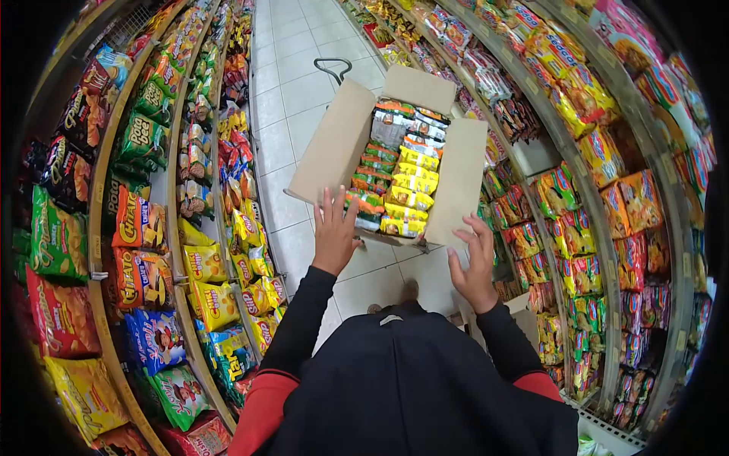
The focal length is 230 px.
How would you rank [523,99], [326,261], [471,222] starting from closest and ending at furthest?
[471,222] → [326,261] → [523,99]

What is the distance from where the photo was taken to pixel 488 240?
1.044 feet

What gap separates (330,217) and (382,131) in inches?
12.64

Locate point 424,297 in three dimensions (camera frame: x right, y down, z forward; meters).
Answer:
(0.303, 0.394, 1.178)

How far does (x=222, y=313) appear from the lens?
2.159 feet

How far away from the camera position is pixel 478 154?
1.564ft

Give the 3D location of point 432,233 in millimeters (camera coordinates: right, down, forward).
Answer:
(139, 19, 489)

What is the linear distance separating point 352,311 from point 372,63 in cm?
197.6

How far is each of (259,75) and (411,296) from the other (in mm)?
2373

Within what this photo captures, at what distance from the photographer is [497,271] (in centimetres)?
107.0

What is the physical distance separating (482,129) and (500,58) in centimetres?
29.9

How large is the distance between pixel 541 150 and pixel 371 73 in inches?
64.79

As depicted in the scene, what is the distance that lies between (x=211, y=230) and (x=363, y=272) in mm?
852

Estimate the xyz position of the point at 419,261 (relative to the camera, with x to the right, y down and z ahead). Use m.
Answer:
(0.296, 0.212, 1.302)

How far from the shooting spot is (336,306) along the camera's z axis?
1.322 meters

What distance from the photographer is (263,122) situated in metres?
1.608

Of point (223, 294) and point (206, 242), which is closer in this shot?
point (223, 294)

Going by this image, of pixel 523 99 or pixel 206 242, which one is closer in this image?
pixel 523 99

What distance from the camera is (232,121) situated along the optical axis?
1.323m

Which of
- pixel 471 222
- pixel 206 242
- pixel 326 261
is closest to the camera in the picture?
pixel 471 222

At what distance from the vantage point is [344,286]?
133.3cm

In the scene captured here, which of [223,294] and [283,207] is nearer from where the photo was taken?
[223,294]

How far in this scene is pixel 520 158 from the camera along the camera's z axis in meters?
0.651
